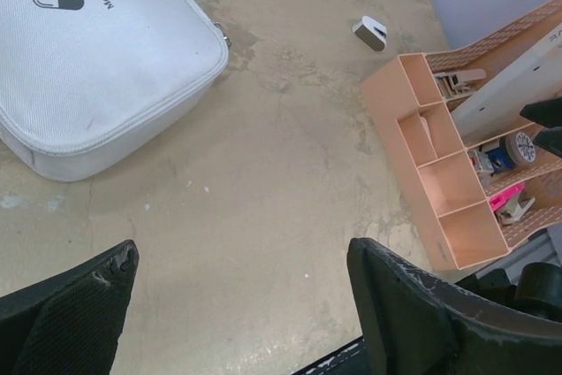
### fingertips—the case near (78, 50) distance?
10.7 in

